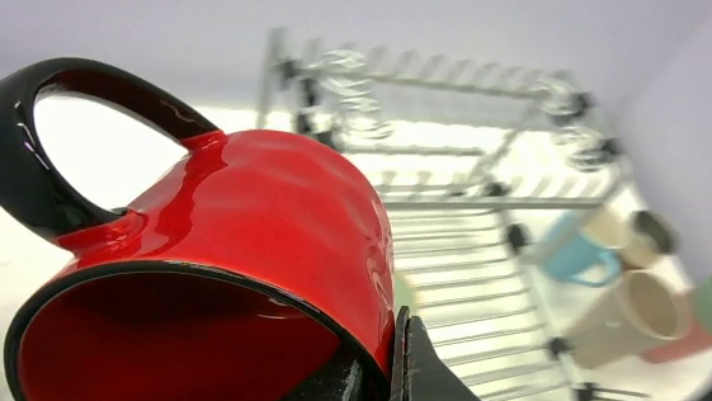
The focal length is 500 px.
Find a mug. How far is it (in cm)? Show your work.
Location: (652, 308)
Endpoints: (614, 287), (636, 353)
Size in the image = sqrt((636 - 614)^2 + (353 - 287)^2) = 70 px
Real size ≈ 8.1 cm
Depth = focal length * real size / size in the image = 500 * 8.1 / 70 = 57.9 cm
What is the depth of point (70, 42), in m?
0.549
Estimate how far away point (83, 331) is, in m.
0.122
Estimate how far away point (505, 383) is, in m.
0.580
